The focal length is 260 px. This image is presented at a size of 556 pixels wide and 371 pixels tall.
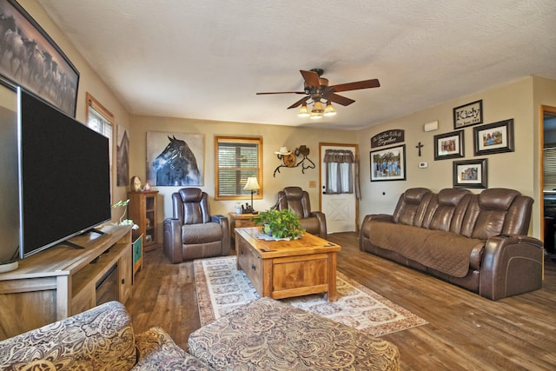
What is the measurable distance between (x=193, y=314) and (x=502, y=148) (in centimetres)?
409

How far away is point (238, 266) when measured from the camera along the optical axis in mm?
3469

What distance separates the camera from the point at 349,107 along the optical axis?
425 centimetres

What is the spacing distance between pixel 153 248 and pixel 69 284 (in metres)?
3.52

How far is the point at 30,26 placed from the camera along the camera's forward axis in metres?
1.62

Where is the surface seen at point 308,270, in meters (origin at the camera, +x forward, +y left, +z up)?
(2.50, -0.30, -0.81)

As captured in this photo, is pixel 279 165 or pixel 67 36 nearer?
pixel 67 36

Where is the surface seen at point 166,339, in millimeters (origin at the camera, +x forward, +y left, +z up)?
(980, 419, -578)

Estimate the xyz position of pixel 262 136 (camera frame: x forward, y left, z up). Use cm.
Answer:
(545, 32, 102)

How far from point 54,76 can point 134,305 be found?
2029 millimetres

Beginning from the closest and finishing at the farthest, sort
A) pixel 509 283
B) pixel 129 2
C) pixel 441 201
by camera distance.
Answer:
pixel 129 2 < pixel 509 283 < pixel 441 201

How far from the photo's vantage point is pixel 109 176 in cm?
248

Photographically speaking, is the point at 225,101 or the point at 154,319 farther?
the point at 225,101

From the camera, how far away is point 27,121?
1.28 m

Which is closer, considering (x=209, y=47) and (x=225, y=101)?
(x=209, y=47)

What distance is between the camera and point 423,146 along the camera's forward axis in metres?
4.46

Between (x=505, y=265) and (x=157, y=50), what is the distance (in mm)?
3905

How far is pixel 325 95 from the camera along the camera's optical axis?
2818 millimetres

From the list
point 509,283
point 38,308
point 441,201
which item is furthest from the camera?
point 441,201

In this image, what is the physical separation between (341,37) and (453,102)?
275 centimetres

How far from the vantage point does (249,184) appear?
4797mm

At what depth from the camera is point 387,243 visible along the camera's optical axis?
12.5 feet

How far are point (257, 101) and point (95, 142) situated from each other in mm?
2311
